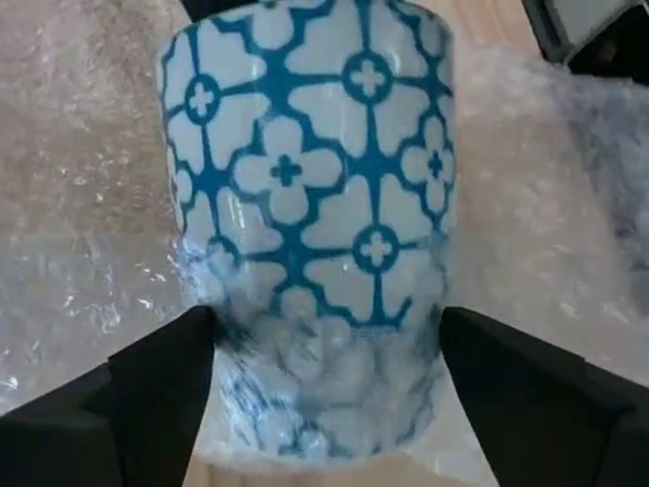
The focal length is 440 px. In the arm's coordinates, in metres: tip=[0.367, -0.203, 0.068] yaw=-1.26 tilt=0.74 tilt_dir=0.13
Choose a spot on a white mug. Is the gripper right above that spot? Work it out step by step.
White mug: pixel (308, 176)
Where the gripper would land: (330, 324)
Error right in the image ≈ -0.010 m
Error up in the image ≈ 0.024 m
Image right, in the arm's axes = (cos(yaw), sin(yaw)) = (cos(-1.26), sin(-1.26)) = (0.306, -0.952)
Image up, in the arm's axes = (-sin(yaw), cos(yaw)) = (0.952, 0.306)
Move = error right · image right + error up · image up = -0.010 · (0.306, -0.952) + 0.024 · (0.952, 0.306) = (0.020, 0.017) m
Target = tip + move = (0.367, -0.203) + (0.020, 0.017) = (0.387, -0.186) m
Distance to move = √(0.020² + 0.017²) = 0.026 m
Lined up (within 0.02 m)? 0.026 ≥ 0.02, so no
